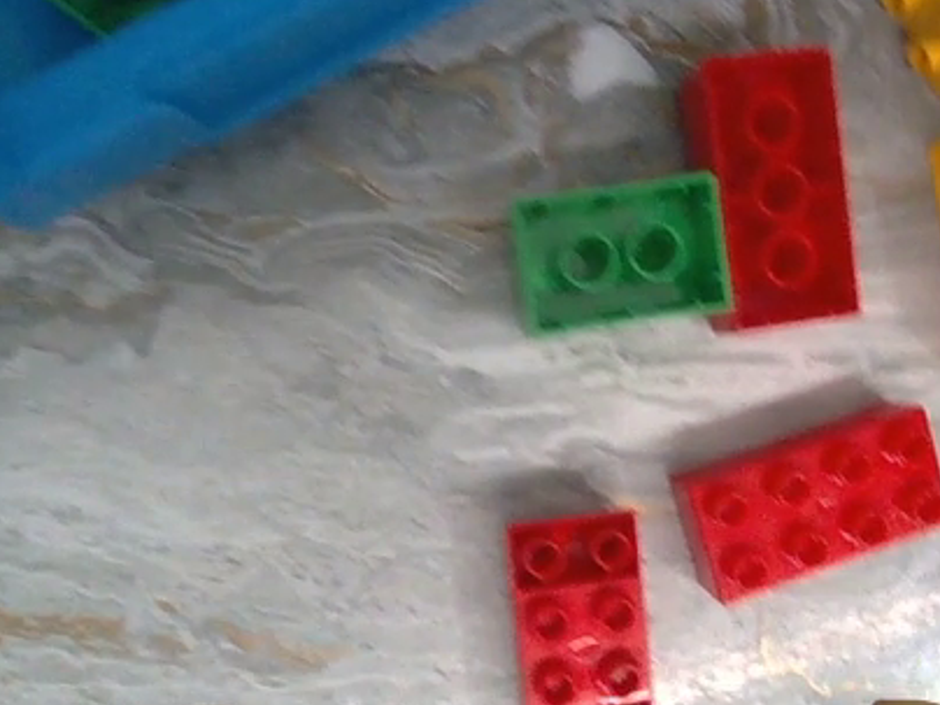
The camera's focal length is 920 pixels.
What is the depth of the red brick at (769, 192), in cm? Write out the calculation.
Actual size ~ 6.3 cm
Edge pixels: (752, 51), (786, 321)
Size in the image = sqrt((786 - 752)**2 + (321 - 51)**2) = 272 px
Distance from the camera = focal length * actual size / size in the image = 920 * 6.3 / 272 = 21.3 cm
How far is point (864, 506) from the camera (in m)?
0.23
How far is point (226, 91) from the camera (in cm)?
18.1
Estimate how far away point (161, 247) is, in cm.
22.0
